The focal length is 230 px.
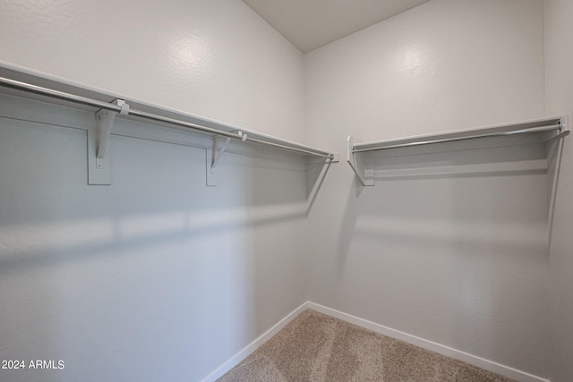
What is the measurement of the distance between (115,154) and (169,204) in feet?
1.10

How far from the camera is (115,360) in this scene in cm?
101

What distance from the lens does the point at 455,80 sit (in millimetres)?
1545

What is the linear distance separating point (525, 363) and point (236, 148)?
223cm

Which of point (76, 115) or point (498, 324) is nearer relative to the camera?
point (76, 115)

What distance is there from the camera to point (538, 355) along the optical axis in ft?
4.38

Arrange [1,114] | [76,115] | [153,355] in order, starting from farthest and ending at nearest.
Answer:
[153,355]
[76,115]
[1,114]

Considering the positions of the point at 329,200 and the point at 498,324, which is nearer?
the point at 498,324

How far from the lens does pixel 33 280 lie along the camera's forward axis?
83cm

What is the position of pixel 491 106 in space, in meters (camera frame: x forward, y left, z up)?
(1.44, -1.30, 0.54)

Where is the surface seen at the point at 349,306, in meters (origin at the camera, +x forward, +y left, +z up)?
(2.02, -0.56, -1.03)

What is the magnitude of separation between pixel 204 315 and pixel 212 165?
91cm

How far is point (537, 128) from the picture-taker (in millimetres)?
1146

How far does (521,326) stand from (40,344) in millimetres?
2413

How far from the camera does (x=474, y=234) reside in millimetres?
1503

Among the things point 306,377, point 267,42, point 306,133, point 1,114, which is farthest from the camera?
point 306,133

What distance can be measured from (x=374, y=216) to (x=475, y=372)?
3.77 feet

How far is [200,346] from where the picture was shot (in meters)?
1.34

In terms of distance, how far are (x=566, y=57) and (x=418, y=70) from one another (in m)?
0.74

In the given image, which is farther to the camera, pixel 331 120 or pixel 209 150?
pixel 331 120

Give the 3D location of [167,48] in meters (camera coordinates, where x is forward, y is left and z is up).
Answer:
(1.19, 0.63, 0.75)

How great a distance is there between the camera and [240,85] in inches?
62.7

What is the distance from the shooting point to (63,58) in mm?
885
